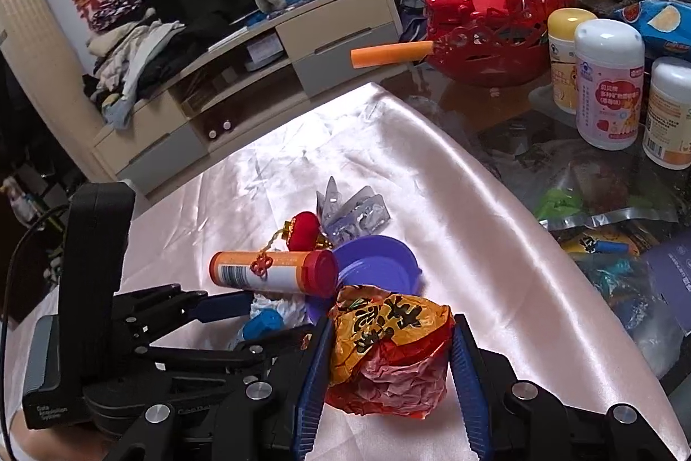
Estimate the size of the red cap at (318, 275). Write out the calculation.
Physical size ≈ 2.9 cm
Endpoints: (318, 296), (320, 250)
Apparent size = √((320 - 318)² + (296 - 250)²) = 46 px
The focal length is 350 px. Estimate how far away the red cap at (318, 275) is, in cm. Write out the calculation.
Distance from the camera = focal length × physical size / apparent size = 350 × 2.9 / 46 = 22.1 cm
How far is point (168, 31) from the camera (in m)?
1.092
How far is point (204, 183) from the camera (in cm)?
42.9
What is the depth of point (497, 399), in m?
0.077
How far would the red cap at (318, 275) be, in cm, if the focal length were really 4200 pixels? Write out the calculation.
Distance from the camera = focal length × physical size / apparent size = 4200 × 2.9 / 46 = 264.8 cm
